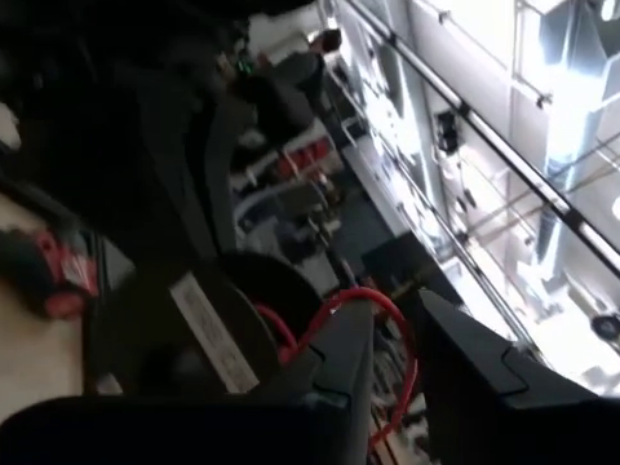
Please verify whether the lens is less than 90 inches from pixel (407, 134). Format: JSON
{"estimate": false}

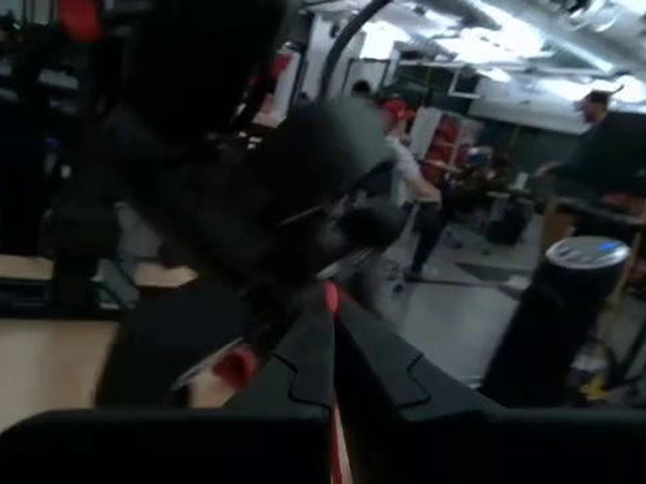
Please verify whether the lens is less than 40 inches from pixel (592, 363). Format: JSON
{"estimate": false}

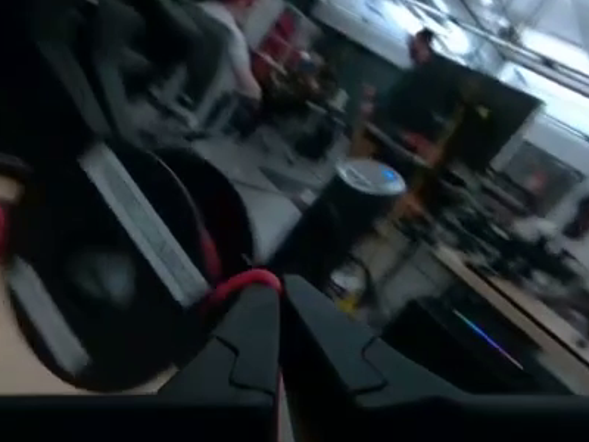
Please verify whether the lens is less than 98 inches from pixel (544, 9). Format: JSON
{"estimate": false}

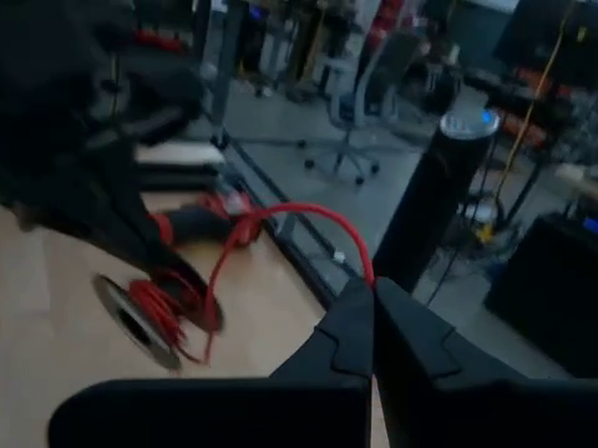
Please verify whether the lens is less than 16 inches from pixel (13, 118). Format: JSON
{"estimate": true}

